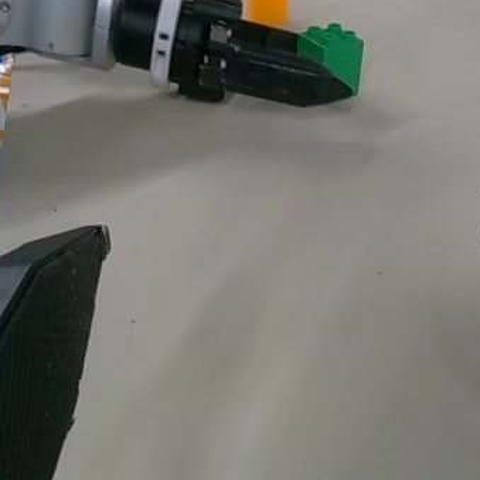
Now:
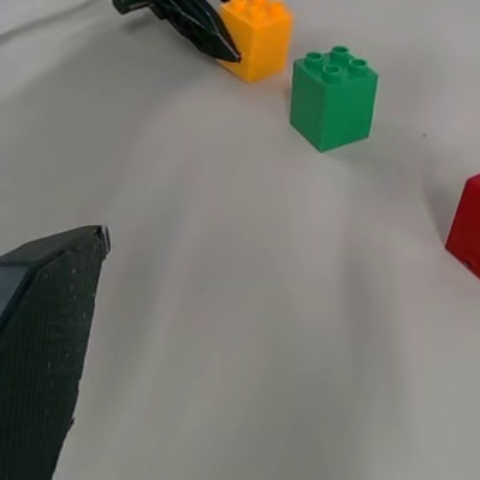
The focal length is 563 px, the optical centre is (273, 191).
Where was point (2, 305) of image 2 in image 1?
on the gripper
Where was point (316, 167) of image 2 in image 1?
[393, 280]
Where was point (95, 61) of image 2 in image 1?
[202, 117]
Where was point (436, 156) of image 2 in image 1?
out of view
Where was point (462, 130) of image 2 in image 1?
out of view
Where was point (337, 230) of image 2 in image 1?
[393, 367]
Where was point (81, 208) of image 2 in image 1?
[122, 271]
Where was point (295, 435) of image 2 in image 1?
out of view
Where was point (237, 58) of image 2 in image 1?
moved
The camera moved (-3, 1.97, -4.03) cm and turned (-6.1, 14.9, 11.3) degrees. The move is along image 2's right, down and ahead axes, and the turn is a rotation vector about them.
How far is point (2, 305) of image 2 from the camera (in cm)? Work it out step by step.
Same point in image 1: it moves with the camera, so can't triangulate
Depth ≈ 6.8 cm
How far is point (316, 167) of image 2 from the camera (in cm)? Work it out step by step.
Same point in image 1: (393, 280)
Lens distortion: small
Without the rotation = (393, 280) rotated by (6.1, -14.9, -11.3) degrees = (254, 208)
Parallax in x = 254 − 316 = -62 px
Pixels from centre = 254 − 273 = -19 px
Depth = (focal length × move right − pixels from centre × move ahead) / parallax = (563 × (-3) − (-19) × (-4.03)) / (-62) = (-1689 − 76.57) / (-62) = -1765.57 / (-62) = 28.5 cm
